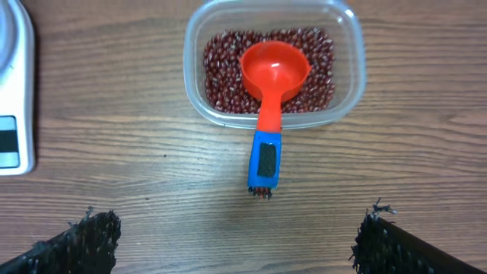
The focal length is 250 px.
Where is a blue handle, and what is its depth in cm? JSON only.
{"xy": [264, 164], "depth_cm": 18.5}
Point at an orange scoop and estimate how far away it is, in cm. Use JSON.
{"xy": [276, 68], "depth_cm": 26.0}
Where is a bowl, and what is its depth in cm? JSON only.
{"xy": [262, 15], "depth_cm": 23.6}
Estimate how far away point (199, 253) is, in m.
0.270
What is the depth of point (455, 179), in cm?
28.3
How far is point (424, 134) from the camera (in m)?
0.287
